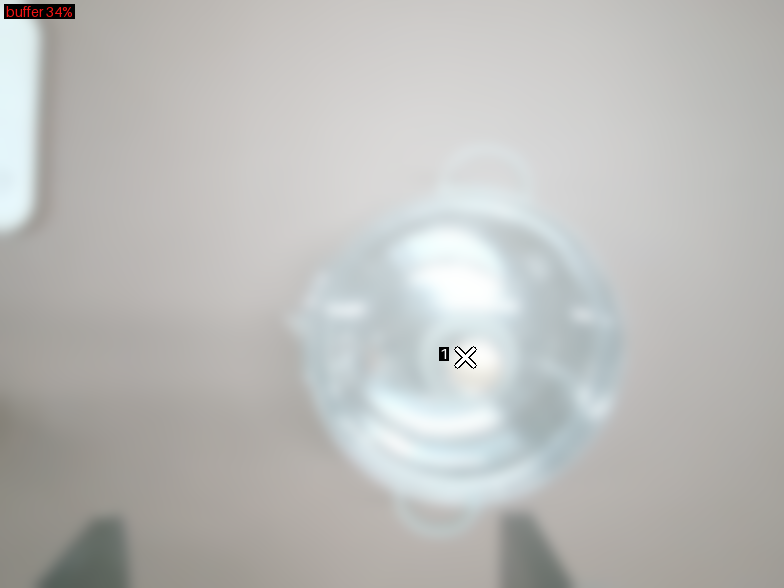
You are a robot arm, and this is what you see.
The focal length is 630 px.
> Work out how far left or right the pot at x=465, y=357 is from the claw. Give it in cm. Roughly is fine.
From here, 9 centimeters right.
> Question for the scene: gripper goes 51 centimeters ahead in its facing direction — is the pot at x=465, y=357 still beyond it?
No
